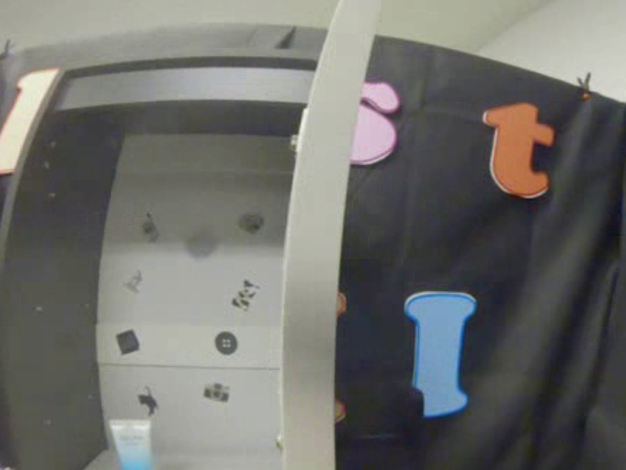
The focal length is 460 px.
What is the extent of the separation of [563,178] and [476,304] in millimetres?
414

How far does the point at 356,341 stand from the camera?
932 millimetres

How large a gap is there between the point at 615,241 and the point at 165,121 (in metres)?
0.987

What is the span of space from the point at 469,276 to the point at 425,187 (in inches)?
9.61

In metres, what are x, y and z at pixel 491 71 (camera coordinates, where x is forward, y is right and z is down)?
(1.058, 0.396, -0.502)

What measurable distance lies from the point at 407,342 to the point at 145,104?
2.415 feet

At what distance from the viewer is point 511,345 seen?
0.929 metres

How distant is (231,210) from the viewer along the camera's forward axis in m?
0.796

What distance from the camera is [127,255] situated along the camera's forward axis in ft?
2.524

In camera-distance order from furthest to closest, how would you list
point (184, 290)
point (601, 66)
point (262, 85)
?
point (601, 66) → point (184, 290) → point (262, 85)

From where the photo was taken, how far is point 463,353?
3.062ft

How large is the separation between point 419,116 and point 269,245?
20.01 inches

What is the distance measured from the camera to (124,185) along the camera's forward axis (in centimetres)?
78.9

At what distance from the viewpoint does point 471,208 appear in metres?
0.977

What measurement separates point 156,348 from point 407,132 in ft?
2.354

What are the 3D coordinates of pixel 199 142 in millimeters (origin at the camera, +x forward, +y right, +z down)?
(810, -214, -196)

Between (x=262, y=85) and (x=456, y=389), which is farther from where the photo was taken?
(x=456, y=389)

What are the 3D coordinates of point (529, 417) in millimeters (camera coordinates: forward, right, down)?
(889, 486, 474)

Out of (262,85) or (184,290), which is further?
(184,290)

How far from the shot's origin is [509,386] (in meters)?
0.902

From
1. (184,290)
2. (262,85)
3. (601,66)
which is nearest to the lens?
(262,85)

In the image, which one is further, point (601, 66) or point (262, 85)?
point (601, 66)

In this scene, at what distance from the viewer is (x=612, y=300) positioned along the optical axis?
0.900 metres
